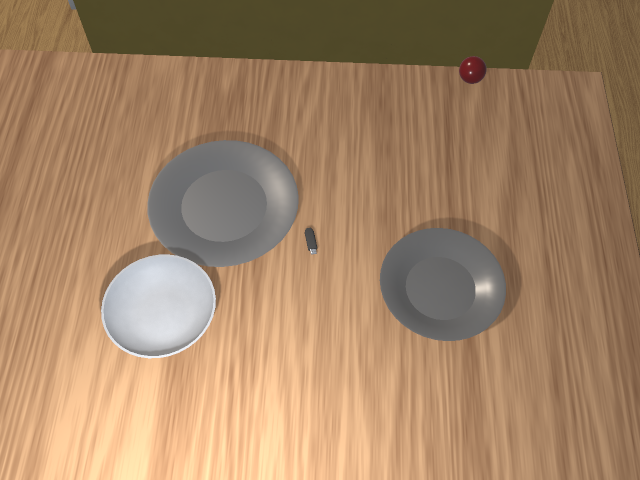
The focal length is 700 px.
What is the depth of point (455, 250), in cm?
96.7
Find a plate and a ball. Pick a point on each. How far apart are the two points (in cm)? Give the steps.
Plate: pixel (223, 203), depth ≈ 100.8 cm
Ball: pixel (472, 70), depth ≈ 109.7 cm
Gap in the image plane ≈ 43.2 cm
Depth gap = 109.7 − 100.8 = 8.9 cm
Distance = √(gap in the image plane² + depth gap²) = √(43.2² + 8.9²) = 44.1 cm
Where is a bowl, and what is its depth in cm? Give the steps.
Position in the image: (158, 306)
Edge pixels: (102, 306), (214, 306)
Size in the image = 214 − 102 = 112 px
Physical size ≈ 14.3 cm
Depth = focal length × physical size / size in the image = 700 × 14.3 / 112 = 89.4 cm
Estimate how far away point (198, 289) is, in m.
0.931
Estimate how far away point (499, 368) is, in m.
0.893
